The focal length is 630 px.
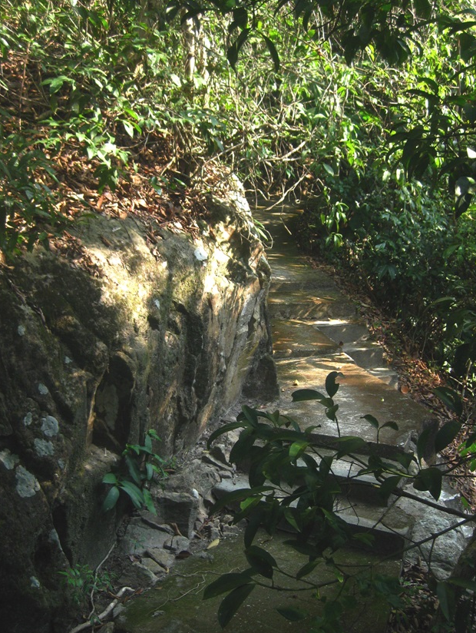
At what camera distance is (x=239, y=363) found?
5218 millimetres

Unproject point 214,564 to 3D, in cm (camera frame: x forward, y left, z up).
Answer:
(341, 13, -136)

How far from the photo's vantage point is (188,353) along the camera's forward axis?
4.17 m

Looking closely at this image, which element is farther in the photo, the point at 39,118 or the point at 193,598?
the point at 39,118

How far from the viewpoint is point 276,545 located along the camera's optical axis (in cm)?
363

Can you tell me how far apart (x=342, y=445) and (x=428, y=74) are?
5748mm

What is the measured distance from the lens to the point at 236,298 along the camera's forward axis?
16.2 feet

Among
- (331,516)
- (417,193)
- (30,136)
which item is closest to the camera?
(331,516)

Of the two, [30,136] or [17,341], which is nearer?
[17,341]

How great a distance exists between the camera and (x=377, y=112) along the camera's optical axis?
7813mm

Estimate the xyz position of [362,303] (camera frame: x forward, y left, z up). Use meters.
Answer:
(8.35, -1.67, 0.18)

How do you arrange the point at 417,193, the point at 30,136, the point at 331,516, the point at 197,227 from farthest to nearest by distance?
1. the point at 417,193
2. the point at 197,227
3. the point at 30,136
4. the point at 331,516

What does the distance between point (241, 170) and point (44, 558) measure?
13.5 feet

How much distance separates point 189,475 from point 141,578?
2.95 feet

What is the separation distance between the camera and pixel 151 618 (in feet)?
9.52

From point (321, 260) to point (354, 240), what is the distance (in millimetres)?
679

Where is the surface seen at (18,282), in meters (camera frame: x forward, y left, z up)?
(2.93, 1.02, 0.16)

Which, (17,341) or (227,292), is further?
(227,292)

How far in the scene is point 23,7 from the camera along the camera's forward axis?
13.1 ft

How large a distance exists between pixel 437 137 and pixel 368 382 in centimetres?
360

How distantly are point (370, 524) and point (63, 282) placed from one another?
2.26 metres

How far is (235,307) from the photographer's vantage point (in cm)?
494

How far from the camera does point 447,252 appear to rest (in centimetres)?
635
